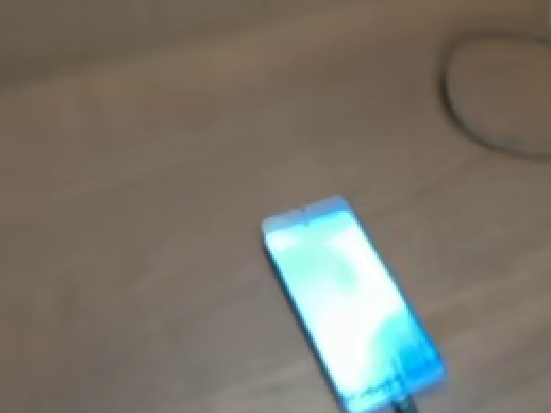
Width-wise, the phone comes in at seven centimetres.
